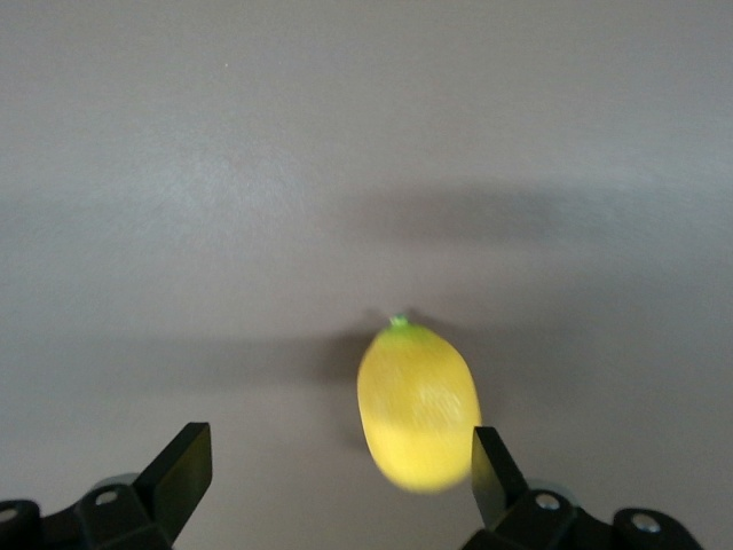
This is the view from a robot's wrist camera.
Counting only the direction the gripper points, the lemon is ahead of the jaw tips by 4.8 cm.
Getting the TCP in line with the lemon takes 3.2 cm right and 0.6 cm up.
